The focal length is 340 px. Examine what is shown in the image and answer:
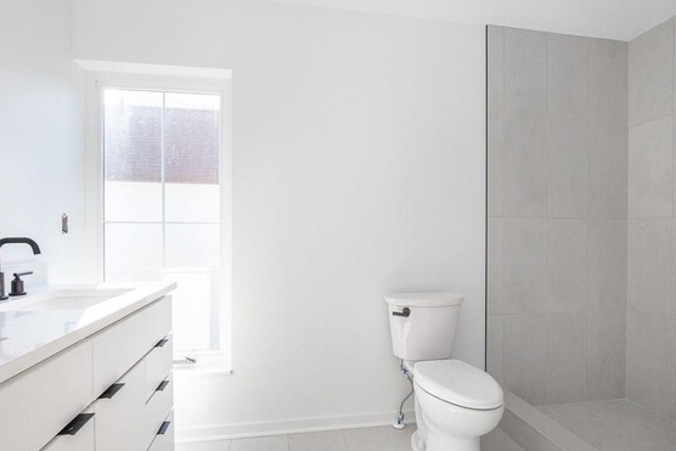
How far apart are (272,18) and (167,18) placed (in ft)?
1.79

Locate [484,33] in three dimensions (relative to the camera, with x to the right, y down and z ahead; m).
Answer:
(0.89, -1.16, 2.08)

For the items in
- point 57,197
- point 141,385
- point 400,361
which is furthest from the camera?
point 400,361

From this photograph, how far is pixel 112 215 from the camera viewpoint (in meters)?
1.88

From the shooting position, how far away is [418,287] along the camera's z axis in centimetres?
201

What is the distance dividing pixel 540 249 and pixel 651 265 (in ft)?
2.20

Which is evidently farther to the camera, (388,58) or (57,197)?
(388,58)

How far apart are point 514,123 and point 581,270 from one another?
40.8 inches

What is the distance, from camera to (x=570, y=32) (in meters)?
2.15

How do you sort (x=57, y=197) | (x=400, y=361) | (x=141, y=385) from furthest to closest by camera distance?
(x=400, y=361) → (x=57, y=197) → (x=141, y=385)

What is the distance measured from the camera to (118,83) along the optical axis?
73.9 inches

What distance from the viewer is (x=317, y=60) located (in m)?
1.91

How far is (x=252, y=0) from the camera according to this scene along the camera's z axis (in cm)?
185

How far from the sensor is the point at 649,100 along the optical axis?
213 centimetres

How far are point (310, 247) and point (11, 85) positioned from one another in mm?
1432

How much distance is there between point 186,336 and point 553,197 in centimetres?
238

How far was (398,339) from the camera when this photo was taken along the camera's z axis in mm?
1833

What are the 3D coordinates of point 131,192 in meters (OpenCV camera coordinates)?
(-1.16, -0.18, 1.90)

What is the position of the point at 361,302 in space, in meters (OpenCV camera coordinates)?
(0.14, 0.45, 1.95)

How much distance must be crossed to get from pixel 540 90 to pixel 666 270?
4.30 feet

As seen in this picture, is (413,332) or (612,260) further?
(612,260)

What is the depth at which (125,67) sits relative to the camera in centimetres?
182

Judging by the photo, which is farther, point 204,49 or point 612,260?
point 612,260
